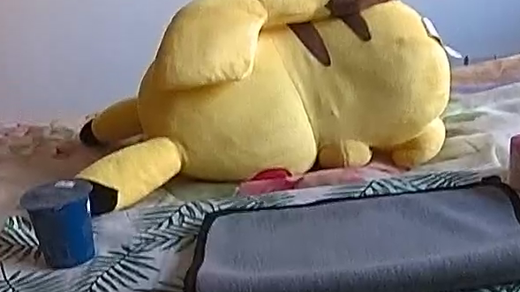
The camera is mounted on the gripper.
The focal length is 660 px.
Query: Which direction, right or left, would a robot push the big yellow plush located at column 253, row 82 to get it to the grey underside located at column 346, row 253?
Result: Right
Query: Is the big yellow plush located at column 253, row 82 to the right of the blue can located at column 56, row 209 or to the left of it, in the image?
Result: Right
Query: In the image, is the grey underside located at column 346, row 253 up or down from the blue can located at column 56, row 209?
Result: Down
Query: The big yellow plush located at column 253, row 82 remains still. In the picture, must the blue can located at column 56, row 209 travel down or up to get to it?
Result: Up
